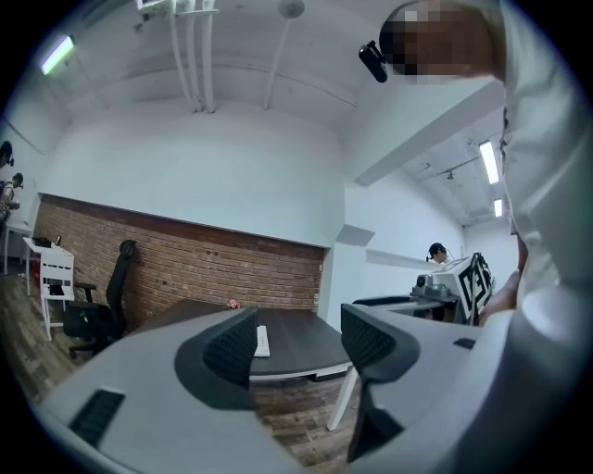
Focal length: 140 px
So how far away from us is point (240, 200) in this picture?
3.8 feet.
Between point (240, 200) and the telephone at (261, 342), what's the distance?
3.6 feet.
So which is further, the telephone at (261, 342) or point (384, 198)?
Point (384, 198).
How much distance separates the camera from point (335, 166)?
5.2 feet.
